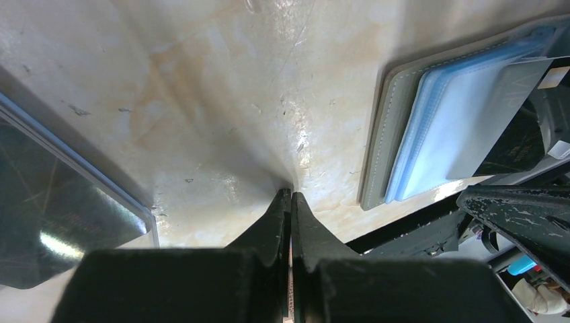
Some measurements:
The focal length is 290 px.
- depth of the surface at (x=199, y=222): 0.140 meters
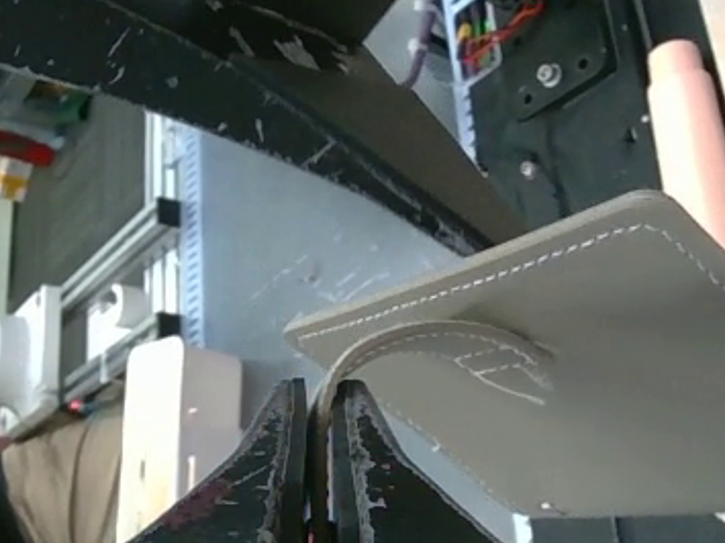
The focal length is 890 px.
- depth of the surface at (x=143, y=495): 0.688 meters
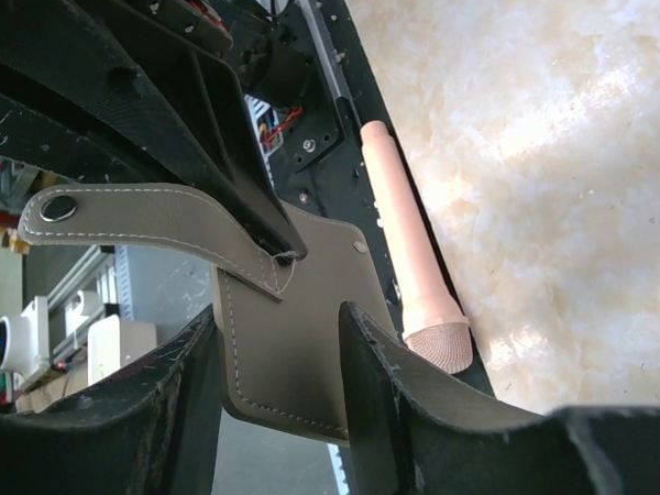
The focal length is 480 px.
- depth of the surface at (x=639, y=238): 0.300 meters
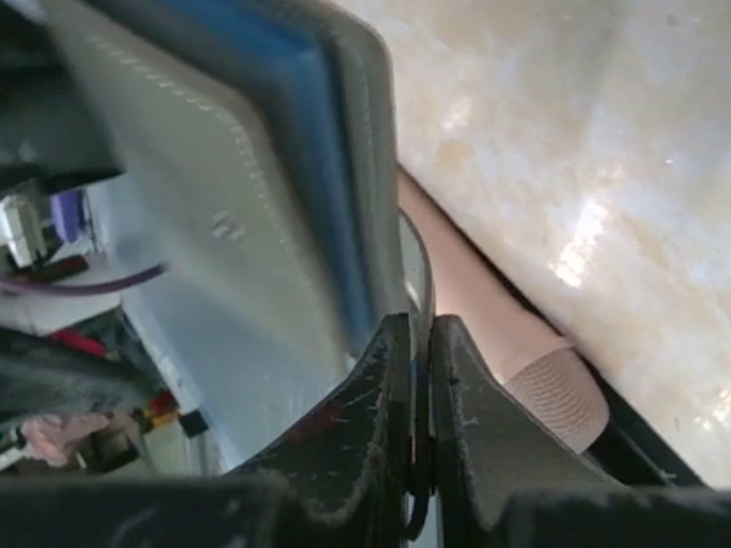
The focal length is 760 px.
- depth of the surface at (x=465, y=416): 0.093 meters
